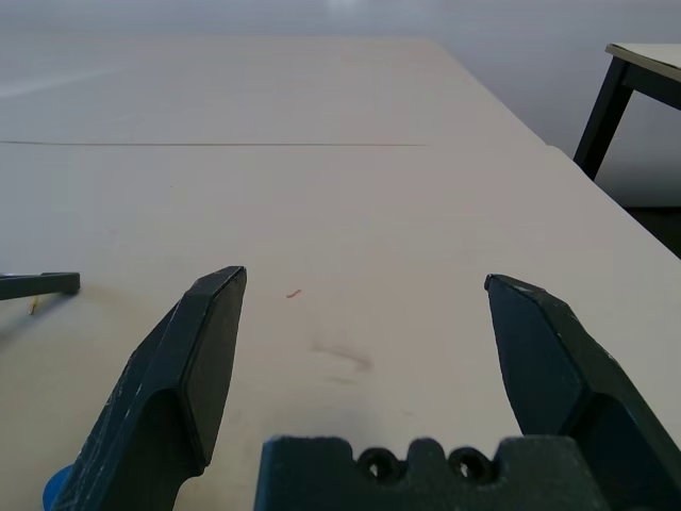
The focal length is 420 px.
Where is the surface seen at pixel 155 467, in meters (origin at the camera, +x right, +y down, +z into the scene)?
(-0.031, 0.037, 0.073)

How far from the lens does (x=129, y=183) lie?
33.6 cm

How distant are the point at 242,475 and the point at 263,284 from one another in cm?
10.7

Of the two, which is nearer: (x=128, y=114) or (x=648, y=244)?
(x=648, y=244)

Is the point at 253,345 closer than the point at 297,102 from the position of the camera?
Yes

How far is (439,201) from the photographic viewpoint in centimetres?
30.9

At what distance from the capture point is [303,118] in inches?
17.36

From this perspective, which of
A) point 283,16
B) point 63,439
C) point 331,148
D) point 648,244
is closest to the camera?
point 63,439

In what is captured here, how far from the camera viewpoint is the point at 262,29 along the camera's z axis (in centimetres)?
74.4

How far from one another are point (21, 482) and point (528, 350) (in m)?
0.187

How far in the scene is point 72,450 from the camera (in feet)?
0.548

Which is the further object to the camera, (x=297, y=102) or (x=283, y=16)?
(x=283, y=16)

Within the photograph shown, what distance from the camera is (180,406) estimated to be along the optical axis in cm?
7.5

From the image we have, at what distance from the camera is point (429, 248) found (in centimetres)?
26.7

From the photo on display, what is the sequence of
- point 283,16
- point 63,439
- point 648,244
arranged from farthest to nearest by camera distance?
1. point 283,16
2. point 648,244
3. point 63,439

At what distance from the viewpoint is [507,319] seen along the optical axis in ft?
0.355

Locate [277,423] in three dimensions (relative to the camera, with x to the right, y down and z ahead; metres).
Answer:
(-0.024, 0.071, 0.176)

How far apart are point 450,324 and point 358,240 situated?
0.284 ft

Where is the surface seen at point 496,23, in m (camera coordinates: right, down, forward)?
(0.308, -0.440, 0.790)

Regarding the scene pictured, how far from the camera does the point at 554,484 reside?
0.058 meters

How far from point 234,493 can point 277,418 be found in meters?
0.033

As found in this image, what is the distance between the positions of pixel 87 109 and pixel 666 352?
1.824 feet

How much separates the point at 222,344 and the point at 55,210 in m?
0.281
